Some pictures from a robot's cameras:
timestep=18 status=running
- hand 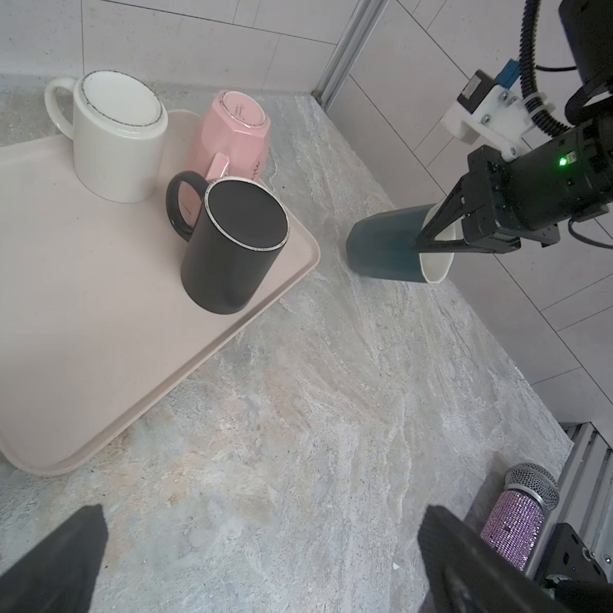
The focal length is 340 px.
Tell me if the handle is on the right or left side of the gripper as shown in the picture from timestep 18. left
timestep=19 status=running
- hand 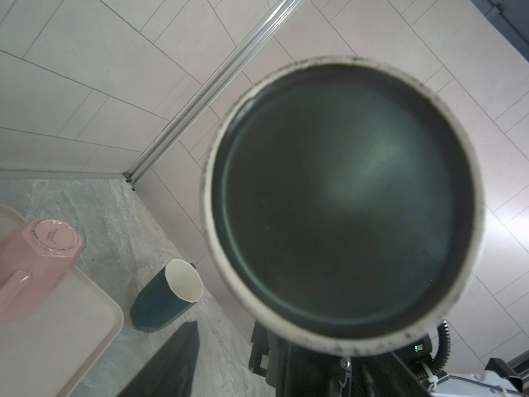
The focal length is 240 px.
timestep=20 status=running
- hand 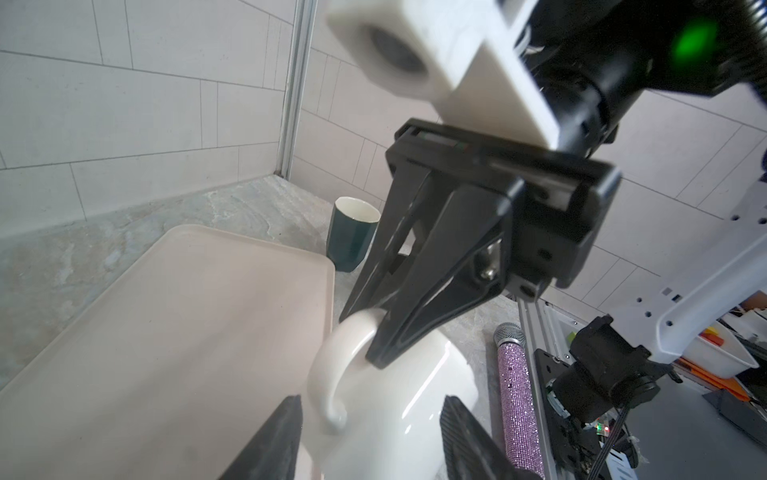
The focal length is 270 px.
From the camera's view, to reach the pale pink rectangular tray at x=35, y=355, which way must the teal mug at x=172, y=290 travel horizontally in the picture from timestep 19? left
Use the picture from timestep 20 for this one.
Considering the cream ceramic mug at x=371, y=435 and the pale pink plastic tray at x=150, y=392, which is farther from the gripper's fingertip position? pale pink plastic tray
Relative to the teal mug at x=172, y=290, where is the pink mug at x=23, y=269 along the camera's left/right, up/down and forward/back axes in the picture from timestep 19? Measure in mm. 126 left / 66 up / 112 back
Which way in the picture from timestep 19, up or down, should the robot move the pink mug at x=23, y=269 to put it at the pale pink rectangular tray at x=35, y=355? down
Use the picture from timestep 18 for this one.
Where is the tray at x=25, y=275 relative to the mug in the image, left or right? left
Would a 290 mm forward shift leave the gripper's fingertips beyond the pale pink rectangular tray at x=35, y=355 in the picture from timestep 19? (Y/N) Y
